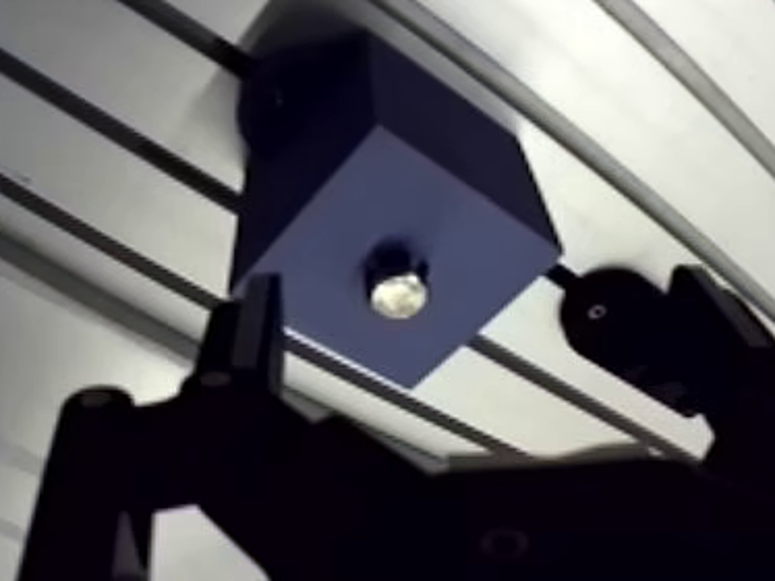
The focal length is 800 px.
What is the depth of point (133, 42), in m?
0.27
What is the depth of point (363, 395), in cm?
37.2
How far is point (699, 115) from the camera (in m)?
0.29
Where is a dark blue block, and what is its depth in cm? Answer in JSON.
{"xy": [384, 167], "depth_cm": 21.8}
